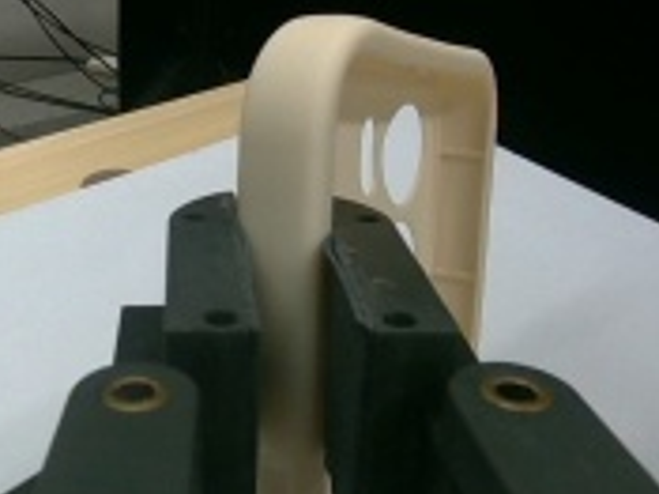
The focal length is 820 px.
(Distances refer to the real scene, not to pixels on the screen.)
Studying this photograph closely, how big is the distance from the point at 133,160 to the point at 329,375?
48.1 cm

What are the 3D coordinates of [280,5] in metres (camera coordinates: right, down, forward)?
(-0.089, -0.429, 1.437)

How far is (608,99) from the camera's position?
107.8 cm

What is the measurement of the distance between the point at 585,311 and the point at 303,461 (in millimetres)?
389

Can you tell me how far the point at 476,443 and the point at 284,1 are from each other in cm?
143.5

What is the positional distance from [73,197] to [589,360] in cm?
29.0

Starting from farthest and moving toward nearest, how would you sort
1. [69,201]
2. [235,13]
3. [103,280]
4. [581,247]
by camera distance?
1. [235,13]
2. [581,247]
3. [69,201]
4. [103,280]

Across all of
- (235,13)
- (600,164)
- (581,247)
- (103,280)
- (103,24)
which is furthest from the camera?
(103,24)

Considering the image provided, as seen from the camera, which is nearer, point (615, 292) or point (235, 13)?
point (615, 292)

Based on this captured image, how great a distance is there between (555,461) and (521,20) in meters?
1.134

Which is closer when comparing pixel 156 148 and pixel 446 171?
pixel 446 171

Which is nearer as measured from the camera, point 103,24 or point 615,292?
point 615,292

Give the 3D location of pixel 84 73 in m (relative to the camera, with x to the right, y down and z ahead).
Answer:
(-0.636, -0.451, 2.042)

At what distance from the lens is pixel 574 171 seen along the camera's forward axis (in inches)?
45.19

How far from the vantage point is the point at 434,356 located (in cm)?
8.0

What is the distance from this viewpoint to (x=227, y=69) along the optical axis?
156.9 centimetres

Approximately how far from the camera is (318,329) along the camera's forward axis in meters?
0.097

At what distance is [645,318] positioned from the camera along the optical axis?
46.5cm

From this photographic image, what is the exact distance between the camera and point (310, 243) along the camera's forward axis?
0.317 ft

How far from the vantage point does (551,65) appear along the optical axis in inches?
44.03

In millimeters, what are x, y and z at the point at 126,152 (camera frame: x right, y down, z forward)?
(-143, -66, 557)

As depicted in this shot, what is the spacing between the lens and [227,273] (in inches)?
3.50

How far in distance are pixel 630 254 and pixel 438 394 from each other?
462 mm
